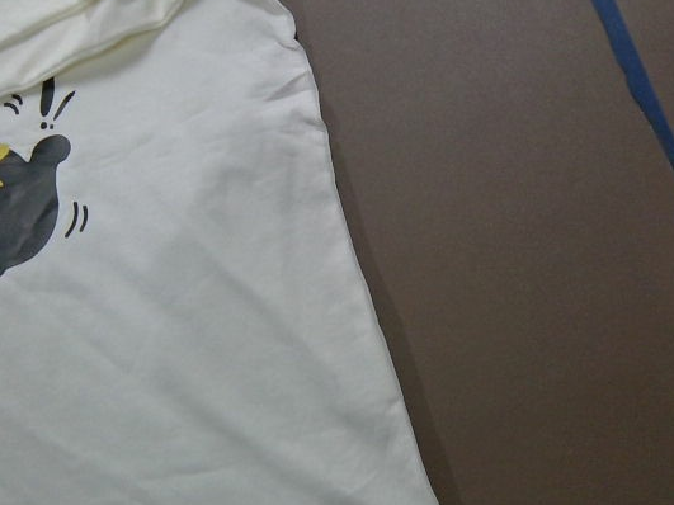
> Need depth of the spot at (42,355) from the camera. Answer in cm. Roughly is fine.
34 cm
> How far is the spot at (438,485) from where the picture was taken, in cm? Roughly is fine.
28 cm
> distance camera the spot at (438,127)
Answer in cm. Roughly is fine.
30 cm
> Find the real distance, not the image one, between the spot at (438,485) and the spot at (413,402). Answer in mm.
39 mm
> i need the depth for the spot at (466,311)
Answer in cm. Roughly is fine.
28 cm
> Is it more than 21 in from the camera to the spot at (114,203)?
no
